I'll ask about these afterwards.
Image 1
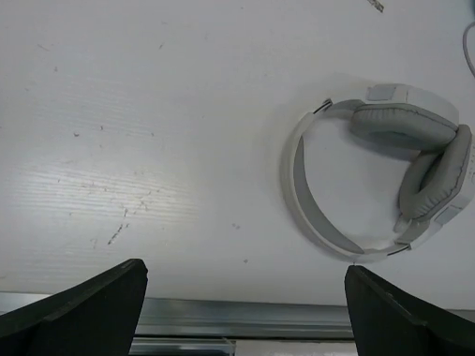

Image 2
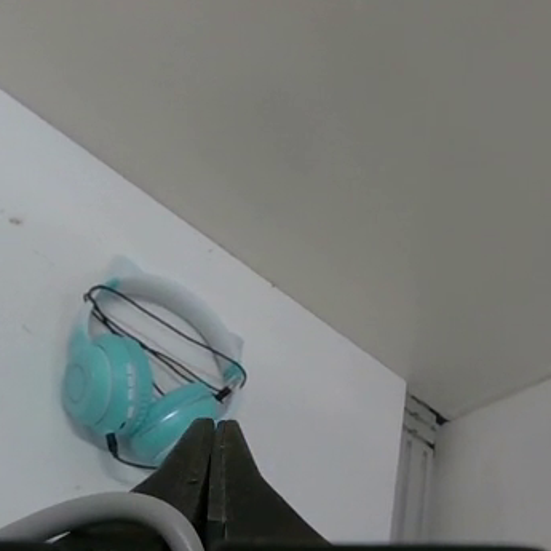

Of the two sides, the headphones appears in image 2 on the left.
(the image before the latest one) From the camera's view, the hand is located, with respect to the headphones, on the left.
